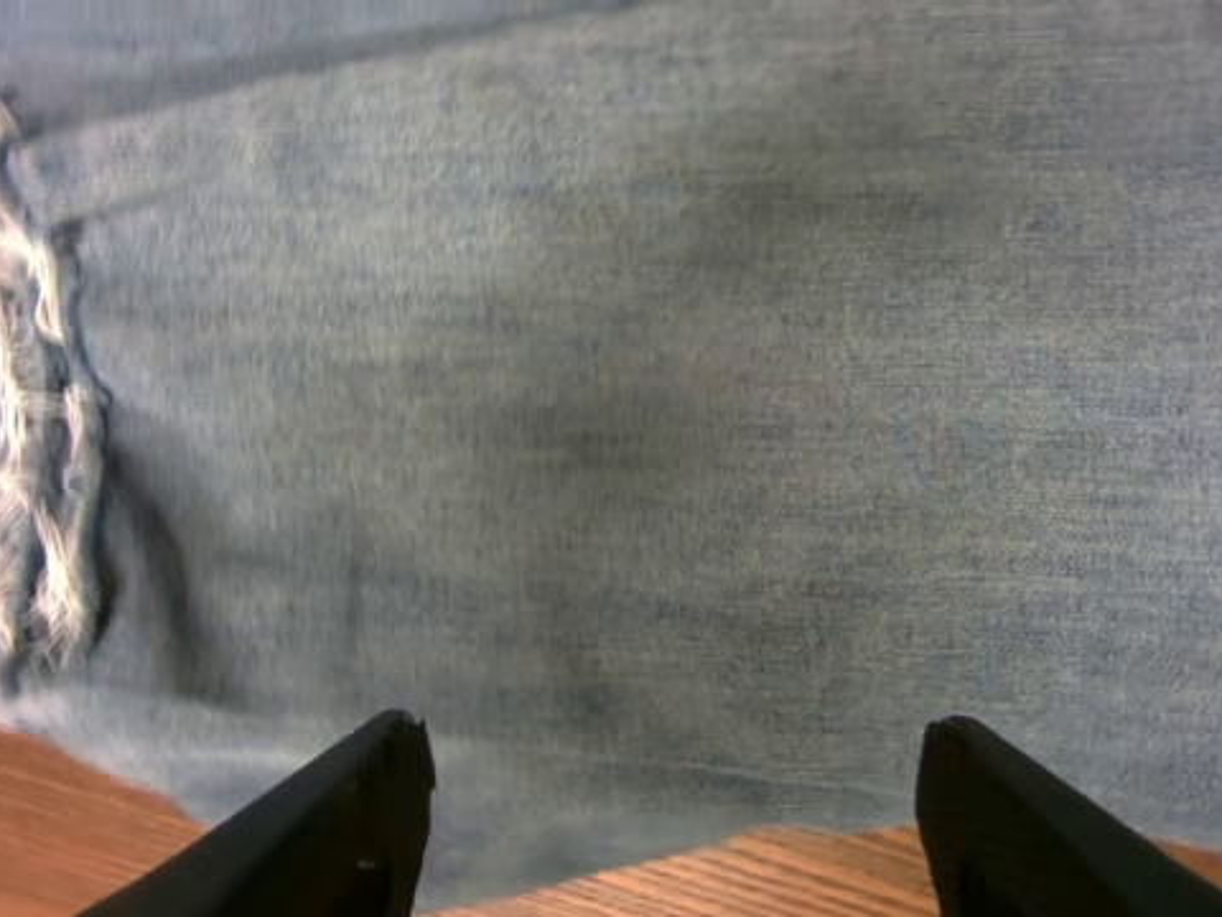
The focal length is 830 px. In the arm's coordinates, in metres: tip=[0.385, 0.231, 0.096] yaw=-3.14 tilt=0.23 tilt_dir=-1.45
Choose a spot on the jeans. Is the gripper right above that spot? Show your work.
Jeans: pixel (754, 383)
Going straight down, the gripper lands at: (686, 517)
Offset right in the image ~ 0.015 m
Offset up in the image ~ 0.032 m
Image right, in the arm's axes = (cos(yaw), sin(yaw)) = (cos(-3.14), sin(-3.14)) = (-1.000, -0.002)
Image up, in the arm's axes = (-sin(yaw), cos(yaw)) = (0.002, -1.000)
Move = offset right * image right + offset up * image up = 0.015 * (-1.000, -0.002) + 0.032 * (0.002, -1.000) = (-0.015, -0.032) m
Target = tip + move = (0.385, 0.231) + (-0.015, -0.032) = (0.370, 0.199) m
Distance to move = sqrt((-0.015)**2 + (-0.032)**2) = 0.035 m
Lined up (within 0.02 m)? 0.035 >= 0.02, so no
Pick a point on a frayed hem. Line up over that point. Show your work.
Frayed hem: pixel (19, 436)
Going straight down, the gripper lands at: (686, 517)
Offset right in the image ~ -0.163 m
Offset up in the image ~ 0.017 m
Image right, in the arm's axes = (cos(yaw), sin(yaw)) = (cos(-3.14), sin(-3.14)) = (-1.000, -0.002)
Image up, in the arm's axes = (-sin(yaw), cos(yaw)) = (0.002, -1.000)
Move = offset right * image right + offset up * image up = -0.163 * (-1.000, -0.002) + 0.017 * (0.002, -1.000) = (0.163, -0.017) m
Target = tip + move = (0.385, 0.231) + (0.163, -0.017) = (0.548, 0.214) m
Distance to move = sqrt(0.163**2 + (-0.017)**2) = 0.164 m
Lined up to begin with (within 0.02 m)? 0.164 >= 0.02, so no
